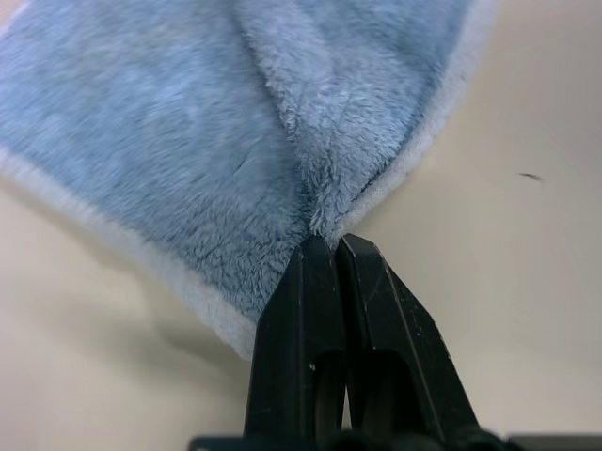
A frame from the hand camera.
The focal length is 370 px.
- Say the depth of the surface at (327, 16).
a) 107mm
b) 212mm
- a
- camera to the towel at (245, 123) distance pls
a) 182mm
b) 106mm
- b
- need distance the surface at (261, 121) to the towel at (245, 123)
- 5mm
